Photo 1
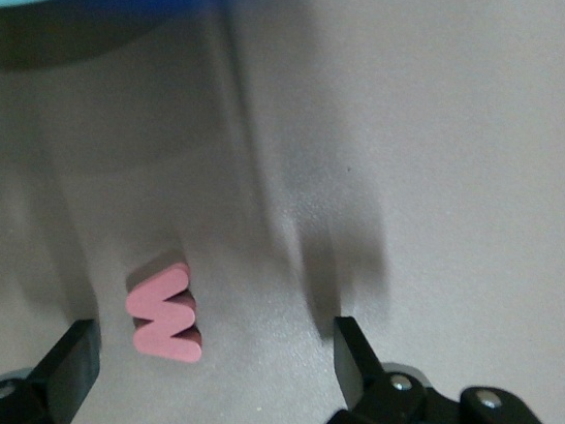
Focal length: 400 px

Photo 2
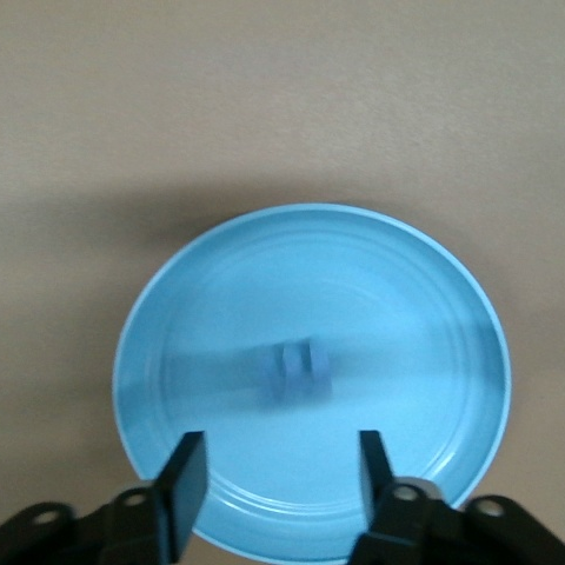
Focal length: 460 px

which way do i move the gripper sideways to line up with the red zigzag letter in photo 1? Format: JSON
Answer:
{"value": "left"}
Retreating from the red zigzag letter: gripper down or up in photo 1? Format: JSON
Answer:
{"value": "down"}
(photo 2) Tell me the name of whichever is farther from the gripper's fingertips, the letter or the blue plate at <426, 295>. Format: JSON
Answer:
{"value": "blue plate"}
